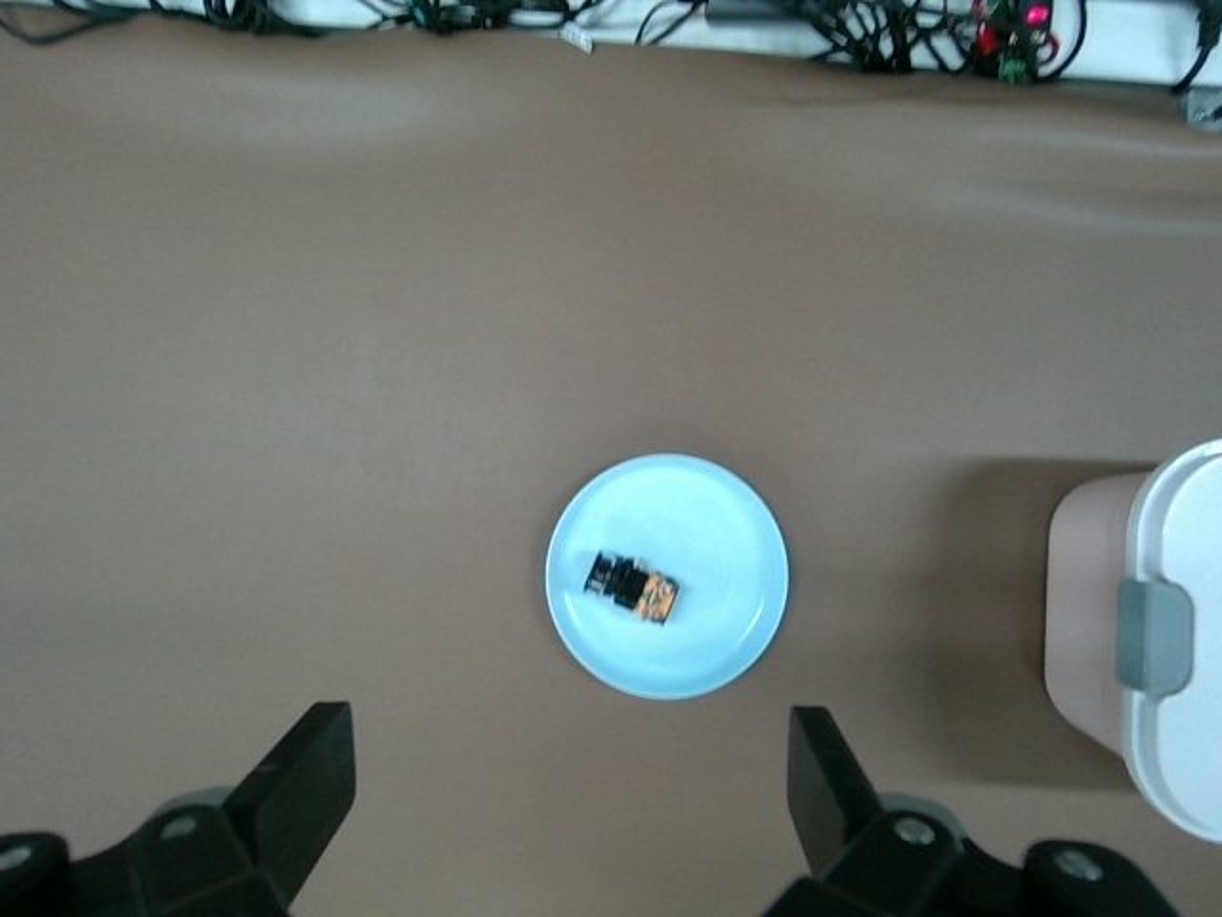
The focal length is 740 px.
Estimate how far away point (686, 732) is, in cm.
58.2
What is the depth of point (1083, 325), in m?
0.588
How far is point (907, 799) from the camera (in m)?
0.578
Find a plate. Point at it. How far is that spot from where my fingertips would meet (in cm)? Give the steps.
Where the fingertips would meet: at (570, 746), depth ≈ 16.4 cm
Plate: at (718, 629), depth ≈ 57.8 cm
Ahead = object depth - fingertip depth = 57.8 - 16.4 = 41.4 cm
Right of the fingertips ≈ 9.0 cm
Down from the fingertips ≈ 6.5 cm
Total distance = √(ahead² + right² + down²) = √(41.4² + 9.0² + 6.5²) = 42.9 cm
